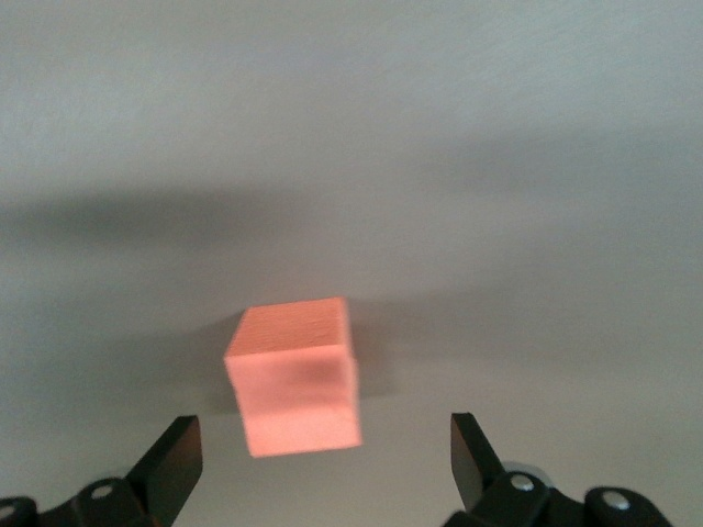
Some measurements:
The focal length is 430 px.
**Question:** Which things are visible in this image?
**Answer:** A block, two gripper fingers and a plain surface are visible.

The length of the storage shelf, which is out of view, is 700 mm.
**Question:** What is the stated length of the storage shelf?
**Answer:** 700 mm.

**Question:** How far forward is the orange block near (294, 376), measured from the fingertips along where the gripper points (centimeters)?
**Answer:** 4.1

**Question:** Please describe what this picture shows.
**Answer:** A salmon-coloured block rests on a plain grey surface, with the two dark fingers of a gripper visible at the bottom edge.

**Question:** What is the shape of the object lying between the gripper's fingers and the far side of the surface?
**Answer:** It is roughly cube-shaped.

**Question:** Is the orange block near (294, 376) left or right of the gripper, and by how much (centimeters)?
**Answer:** 1.7 to the left

